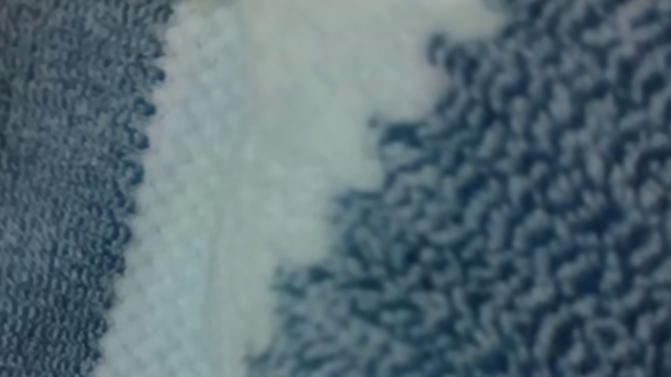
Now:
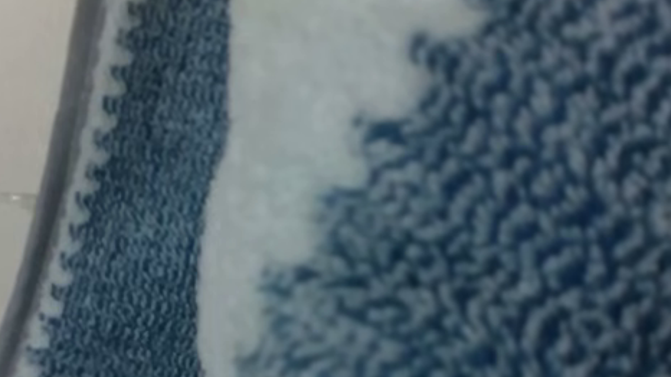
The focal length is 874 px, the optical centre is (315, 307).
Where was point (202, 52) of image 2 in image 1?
[49, 60]
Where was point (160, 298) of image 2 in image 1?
[26, 303]
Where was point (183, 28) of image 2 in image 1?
[27, 38]
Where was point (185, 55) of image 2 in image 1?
[31, 64]
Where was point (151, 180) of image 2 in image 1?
[11, 188]
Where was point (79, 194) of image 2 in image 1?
out of view
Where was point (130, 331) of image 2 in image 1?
out of view
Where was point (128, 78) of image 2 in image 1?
out of view
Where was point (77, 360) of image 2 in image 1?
out of view
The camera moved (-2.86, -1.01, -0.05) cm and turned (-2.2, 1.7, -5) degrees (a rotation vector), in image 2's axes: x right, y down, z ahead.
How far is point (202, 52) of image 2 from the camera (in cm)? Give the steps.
Match in image 1: (49, 60)
Lens distortion: small
Without the rotation = (49, 60) rotated by (2.2, -1.7, 5) degrees = (42, -3)
Disparity in x = 42 - 202 = -160 px
Pixels from centre = 42 - 315 = -273 px
Depth = (focal length * move right - pixels from centre * move ahead) / disparity = (874 * (-2.86) - (-273) * (-0.05)) / (-160) = (-2499.64 - 13.65) / (-160) = -2513.29 / (-160) = 15.7 cm
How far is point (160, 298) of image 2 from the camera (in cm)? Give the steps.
Match in image 1: (26, 303)
Lens distortion: small
Without the rotation = (26, 303) rotated by (2.2, -1.7, 5) degrees = (-1, 243)
Disparity in x = -1 - 160 = -161 px
Pixels from centre = -1 - 315 = -316 px
Depth = (focal length * move right - pixels from centre * move ahead) / disparity = (874 * (-2.86) - (-316) * (-0.05)) / (-161) = (-2499.64 - 15.8) / (-161) = -2515.44 / (-161) = 15.6 cm
